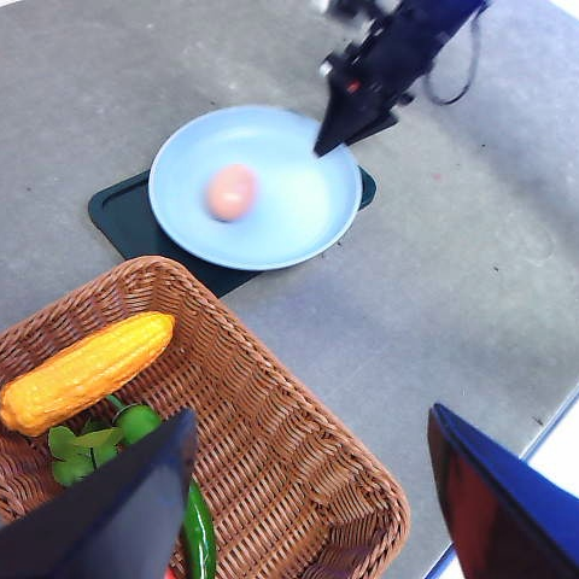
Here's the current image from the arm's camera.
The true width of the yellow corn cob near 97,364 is 44 millimetres.
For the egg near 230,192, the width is 50 millimetres.
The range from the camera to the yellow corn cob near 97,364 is 401 millimetres.
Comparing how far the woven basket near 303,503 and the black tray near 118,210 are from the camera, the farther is the black tray.
